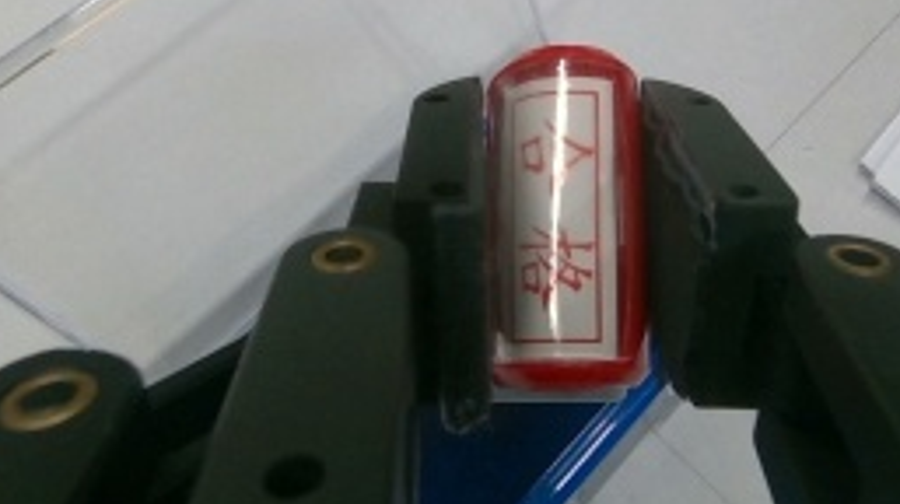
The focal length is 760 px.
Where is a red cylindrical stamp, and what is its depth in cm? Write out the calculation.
Location: (562, 96)
Edges: (561, 46), (571, 389)
Size in pixels = sqrt((571 - 561)**2 + (389 - 46)**2) = 343 px
Real size ~ 4.8 cm
Depth = focal length * real size / size in pixels = 760 * 4.8 / 343 = 10.6 cm
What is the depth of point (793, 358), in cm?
8.0
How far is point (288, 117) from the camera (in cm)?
22.6
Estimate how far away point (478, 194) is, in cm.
8.6
